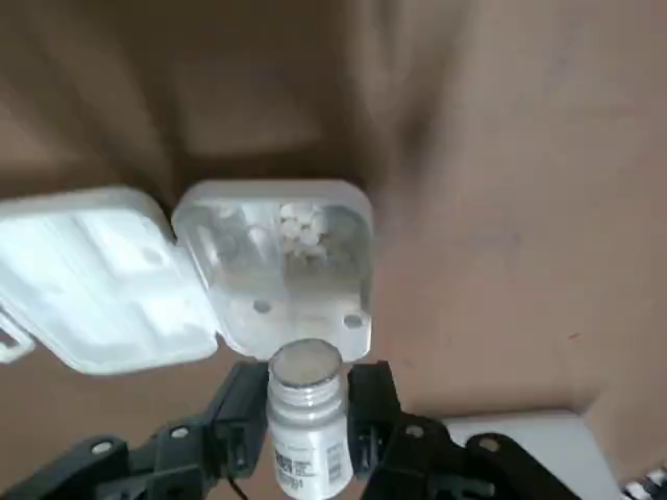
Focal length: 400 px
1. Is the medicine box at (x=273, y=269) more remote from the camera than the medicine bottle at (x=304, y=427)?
yes
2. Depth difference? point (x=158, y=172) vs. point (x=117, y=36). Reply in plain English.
Along the viewing axis, point (x=158, y=172) lies beyond point (x=117, y=36) by 0.035 metres.
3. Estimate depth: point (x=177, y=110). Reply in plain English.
From the viewpoint of this photo, point (x=177, y=110) is 0.131 metres away.
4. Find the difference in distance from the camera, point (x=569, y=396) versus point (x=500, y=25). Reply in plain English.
Measured from the camera, point (x=569, y=396) sits behind point (x=500, y=25) by 0.203 metres.
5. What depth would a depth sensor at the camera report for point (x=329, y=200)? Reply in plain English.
The estimated depth of point (x=329, y=200) from the camera is 0.136 metres.
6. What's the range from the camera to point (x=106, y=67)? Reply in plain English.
The camera sees point (x=106, y=67) at a depth of 0.121 metres.
